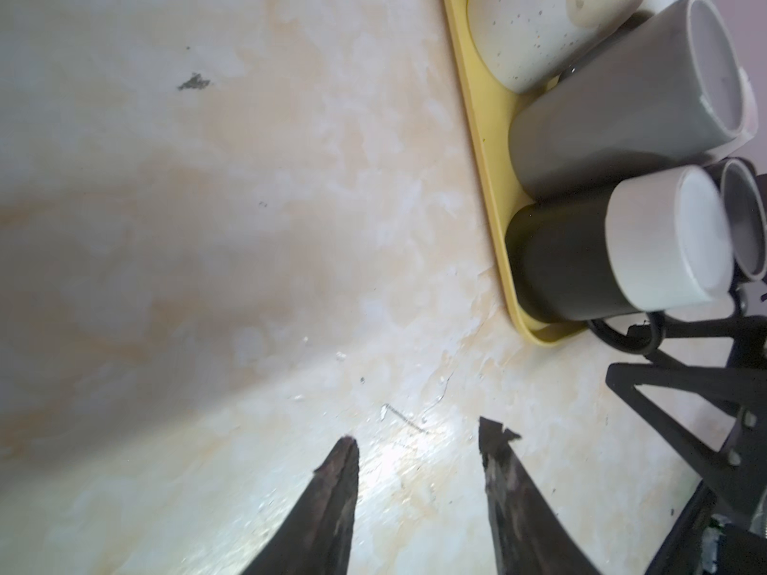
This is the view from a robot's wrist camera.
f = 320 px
Question: Would a small rightward step of the gripper, as seen by the wrist camera, shrink its side-to-side gap to the mug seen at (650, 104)?
Answer: yes

Question: A hand reaching in from which edge of the photo is less likely to knock the mug, right or left?
Answer: left

